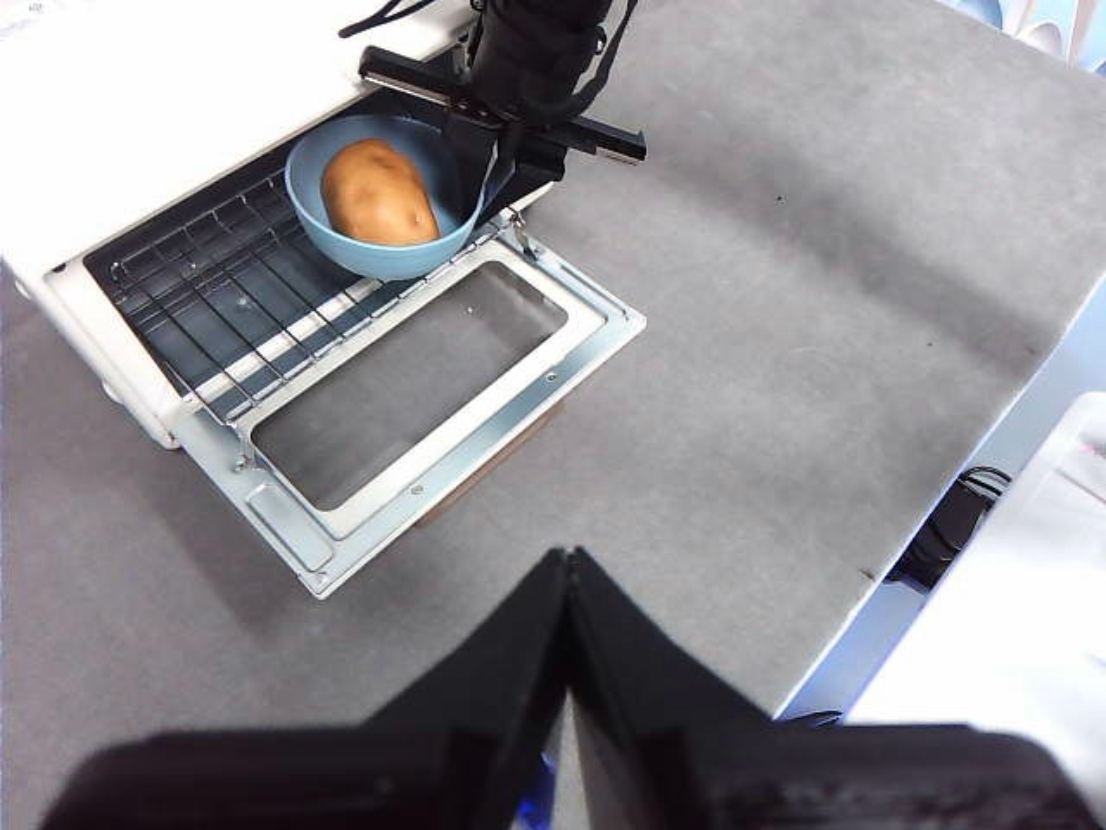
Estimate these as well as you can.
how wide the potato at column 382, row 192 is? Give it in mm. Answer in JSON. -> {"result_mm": 65}
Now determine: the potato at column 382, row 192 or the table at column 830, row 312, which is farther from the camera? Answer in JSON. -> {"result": "table"}
